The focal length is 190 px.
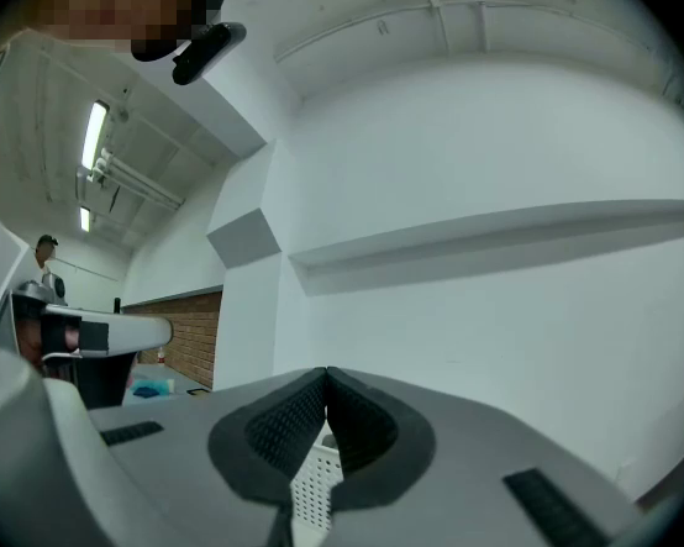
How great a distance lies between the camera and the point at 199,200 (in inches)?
65.68

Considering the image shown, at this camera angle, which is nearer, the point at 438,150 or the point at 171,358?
the point at 438,150

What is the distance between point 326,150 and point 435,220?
704 mm

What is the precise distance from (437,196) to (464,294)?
344 millimetres

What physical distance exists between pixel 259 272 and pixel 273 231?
0.186 meters

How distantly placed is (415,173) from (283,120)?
3.375 feet

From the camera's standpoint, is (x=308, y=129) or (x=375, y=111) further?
(x=308, y=129)

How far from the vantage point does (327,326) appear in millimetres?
747

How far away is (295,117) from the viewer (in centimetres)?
120.6

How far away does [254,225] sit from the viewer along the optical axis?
0.696 m

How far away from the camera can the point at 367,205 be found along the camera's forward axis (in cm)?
67.4

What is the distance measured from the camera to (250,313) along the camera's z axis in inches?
27.54

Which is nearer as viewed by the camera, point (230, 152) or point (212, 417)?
point (212, 417)

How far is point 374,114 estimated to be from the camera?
861 mm

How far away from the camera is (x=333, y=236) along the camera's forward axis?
2.258ft

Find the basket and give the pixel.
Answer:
[312, 490]

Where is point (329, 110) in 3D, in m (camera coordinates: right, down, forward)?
(-0.071, -1.138, 1.068)

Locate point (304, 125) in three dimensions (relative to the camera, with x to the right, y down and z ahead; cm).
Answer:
(-25.0, -105.6, 111.5)
